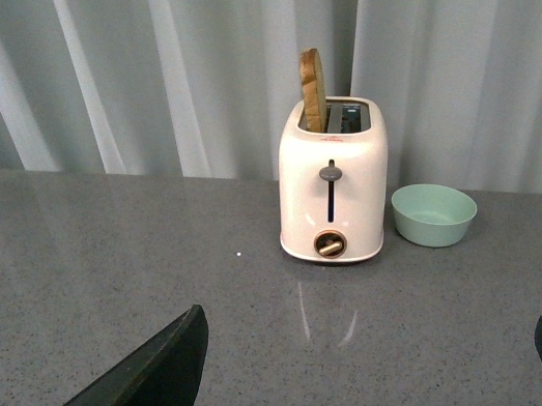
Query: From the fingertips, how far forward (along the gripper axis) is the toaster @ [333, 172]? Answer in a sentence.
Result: The forward offset of the toaster @ [333, 172] from the gripper's fingertips along the tool axis is 13.3 in.
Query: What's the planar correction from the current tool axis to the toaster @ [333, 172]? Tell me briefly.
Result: It's 0.2 in left and 3.6 in down.
